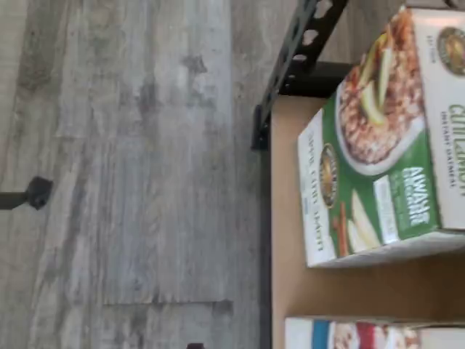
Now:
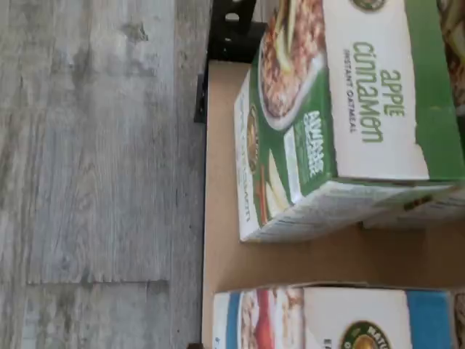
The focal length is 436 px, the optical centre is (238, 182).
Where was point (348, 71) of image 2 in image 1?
[446, 131]
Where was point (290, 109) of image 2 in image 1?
[384, 159]
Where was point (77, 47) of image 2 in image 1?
[142, 80]
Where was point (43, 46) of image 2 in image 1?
[111, 78]
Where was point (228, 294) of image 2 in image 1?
[309, 321]
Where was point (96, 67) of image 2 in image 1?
[161, 99]
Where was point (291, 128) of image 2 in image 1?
[385, 176]
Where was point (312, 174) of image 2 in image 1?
[413, 223]
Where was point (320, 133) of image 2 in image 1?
[423, 188]
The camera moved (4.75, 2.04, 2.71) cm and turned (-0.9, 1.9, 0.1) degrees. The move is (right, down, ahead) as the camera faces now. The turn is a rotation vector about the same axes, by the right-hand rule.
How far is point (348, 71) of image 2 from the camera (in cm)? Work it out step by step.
Match in image 1: (446, 131)
Lens distortion: small
Corrected for the turn = (446, 131) rotated by (0.9, -1.9, -0.1) degrees = (429, 125)
Disparity in x = 429 - 348 = 81 px
Pixels from centre = 429 - 238 = 191 px
Depth = (focal length · move right - pixels from centre · move ahead) / disparity = (436 · 4.75 - 191 · 2.71) / 81 = (2071 - 517.61) / 81 = 1553.39 / 81 = 19.2 cm
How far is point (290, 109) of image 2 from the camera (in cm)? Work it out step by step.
Match in image 1: (384, 159)
Lens distortion: small
Corrected for the turn = (384, 159) rotated by (0.9, -1.9, -0.1) degrees = (368, 152)
Disparity in x = 368 - 290 = 78 px
Pixels from centre = 368 - 238 = 130 px
Depth = (focal length · move right - pixels from centre · move ahead) / disparity = (436 · 4.75 - 130 · 2.71) / 78 = (2071 - 352.3) / 78 = 1718.7 / 78 = 22.0 cm
